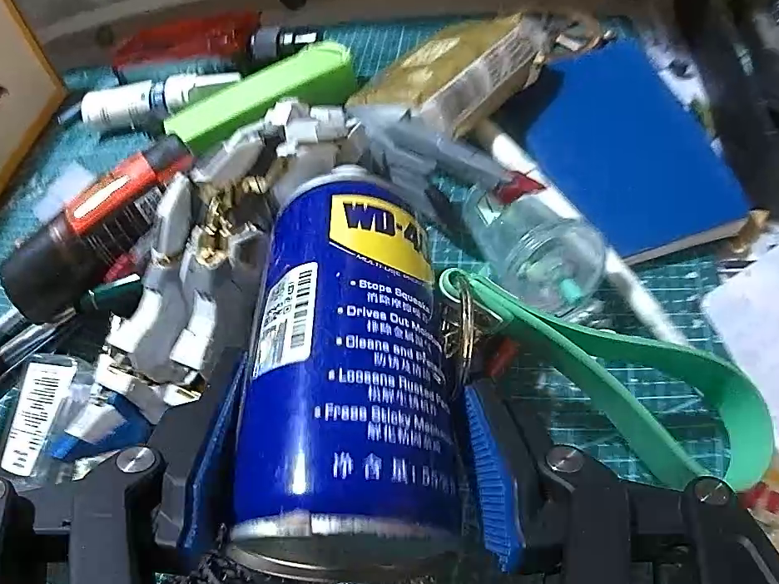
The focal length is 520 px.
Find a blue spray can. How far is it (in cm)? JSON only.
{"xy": [344, 438], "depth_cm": 7.9}
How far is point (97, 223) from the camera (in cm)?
17.8
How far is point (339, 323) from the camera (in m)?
0.096
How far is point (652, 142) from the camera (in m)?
0.175
